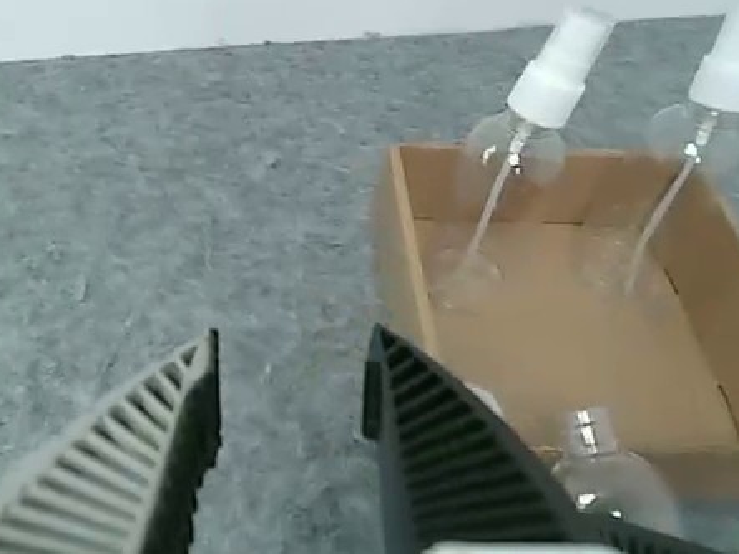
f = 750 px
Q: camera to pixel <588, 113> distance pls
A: Roughly 45.8 cm.
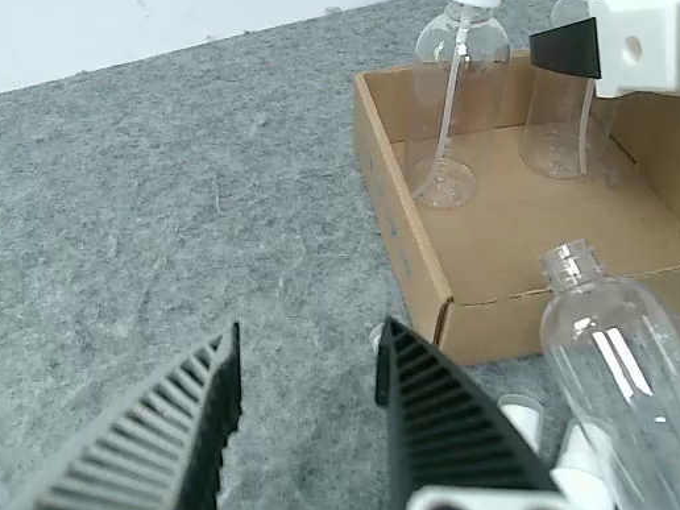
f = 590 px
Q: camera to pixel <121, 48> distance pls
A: Roughly 42.3 cm.
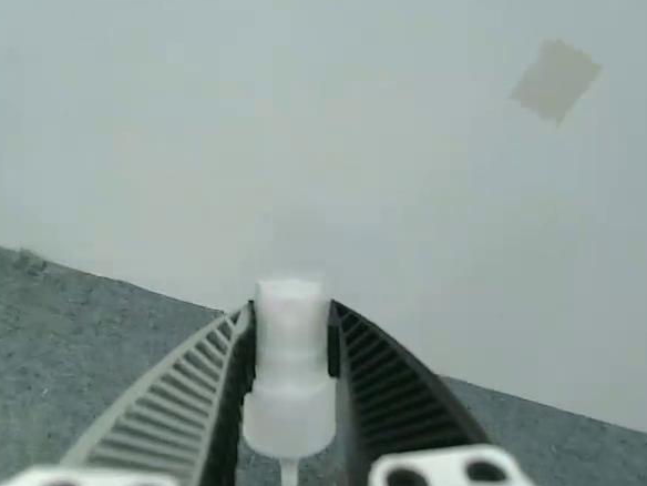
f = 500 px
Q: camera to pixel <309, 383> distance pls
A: Roughly 13.1 cm.
